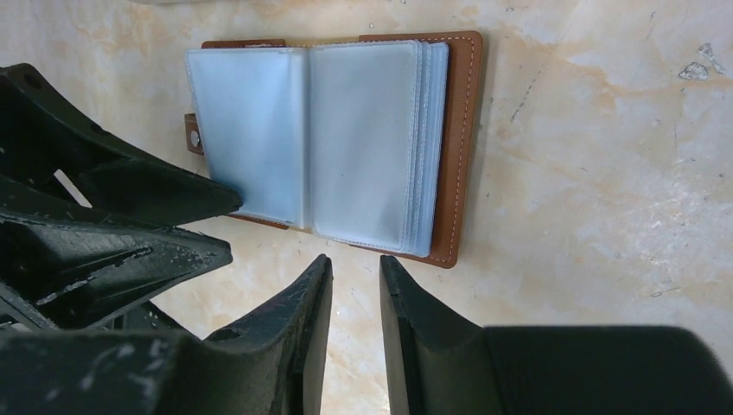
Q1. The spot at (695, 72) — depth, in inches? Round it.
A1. 5 inches

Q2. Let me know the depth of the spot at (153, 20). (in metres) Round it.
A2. 0.24 metres

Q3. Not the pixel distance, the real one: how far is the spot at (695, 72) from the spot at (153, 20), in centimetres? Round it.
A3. 29 centimetres

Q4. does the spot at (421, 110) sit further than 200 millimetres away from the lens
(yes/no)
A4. no

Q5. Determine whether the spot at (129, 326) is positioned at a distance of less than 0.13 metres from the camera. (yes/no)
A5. no

